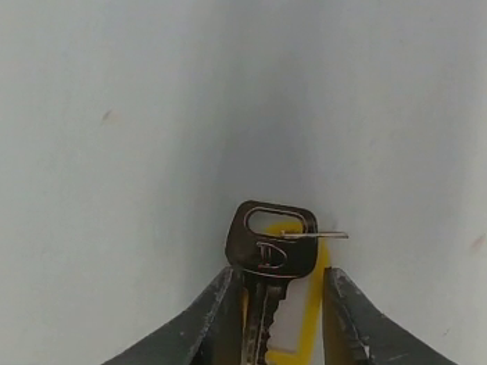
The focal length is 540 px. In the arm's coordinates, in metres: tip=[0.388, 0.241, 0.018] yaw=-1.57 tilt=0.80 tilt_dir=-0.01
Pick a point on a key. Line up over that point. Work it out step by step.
Key: pixel (269, 261)
Where the gripper would land: (282, 281)
Error right in the image: about -0.003 m
Error up in the image: about 0.007 m
Image right, in the arm's axes = (cos(yaw), sin(yaw)) = (cos(-1.57), sin(-1.57)) = (0.001, -1.000)
Image up, in the arm's axes = (-sin(yaw), cos(yaw)) = (1.000, 0.001)
Move = error right * image right + error up * image up = -0.003 * (0.001, -1.000) + 0.007 * (1.000, 0.001) = (0.007, 0.003) m
Target = tip + move = (0.388, 0.241) + (0.007, 0.003) = (0.395, 0.244) m
Length of the move = sqrt(0.007^2 + 0.003^2) = 0.008 m
Lined up to begin with (within 0.02 m)? 0.008 < 0.02, so yes
